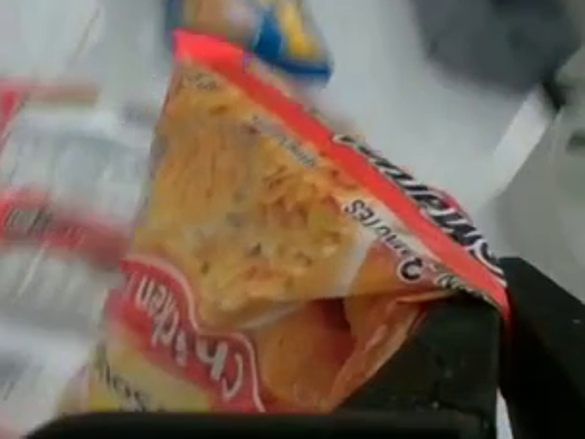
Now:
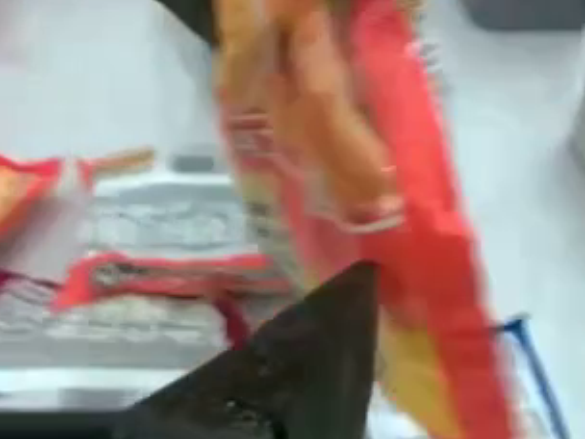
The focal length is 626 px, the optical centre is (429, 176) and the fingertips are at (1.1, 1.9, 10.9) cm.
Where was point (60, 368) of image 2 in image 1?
out of view
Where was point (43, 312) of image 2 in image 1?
out of view
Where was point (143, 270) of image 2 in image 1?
[61, 224]
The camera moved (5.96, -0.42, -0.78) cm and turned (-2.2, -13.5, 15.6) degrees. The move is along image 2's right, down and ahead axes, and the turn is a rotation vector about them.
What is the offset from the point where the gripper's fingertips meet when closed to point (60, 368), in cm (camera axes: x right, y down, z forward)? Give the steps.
In image 1: out of view, so can't triangulate
Estimated depth ≈ 26.7 cm
Right of the camera ≈ -15.9 cm
Down from the camera ≈ 8.3 cm
Offset = (right, down, depth) − fingertips = (-15.9, 8.3, 26.7) − (1.1, 1.9, 10.9) = (-17.0, 6.4, 15.8) cm
If I closed now, would that point be between the fingertips? no
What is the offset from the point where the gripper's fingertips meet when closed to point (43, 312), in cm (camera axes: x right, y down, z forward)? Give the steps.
In image 1: out of view, so can't triangulate
Estimated depth ≈ 28.5 cm
Right of the camera ≈ -17.8 cm
Down from the camera ≈ 6.2 cm
Offset = (right, down, depth) − fingertips = (-17.8, 6.2, 28.5) − (1.1, 1.9, 10.9) = (-18.9, 4.3, 17.6) cm
If I closed now, would that point be between the fingertips? no
